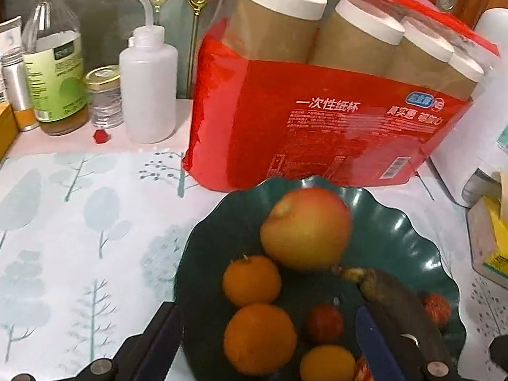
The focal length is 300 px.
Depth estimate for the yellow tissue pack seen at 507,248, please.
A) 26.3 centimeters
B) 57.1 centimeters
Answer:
A
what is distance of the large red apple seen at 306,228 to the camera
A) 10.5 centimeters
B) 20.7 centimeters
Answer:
B
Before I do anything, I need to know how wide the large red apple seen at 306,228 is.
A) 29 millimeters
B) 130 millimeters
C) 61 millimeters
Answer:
C
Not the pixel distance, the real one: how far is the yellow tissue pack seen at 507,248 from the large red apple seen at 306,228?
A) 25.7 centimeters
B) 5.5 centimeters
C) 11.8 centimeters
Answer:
A
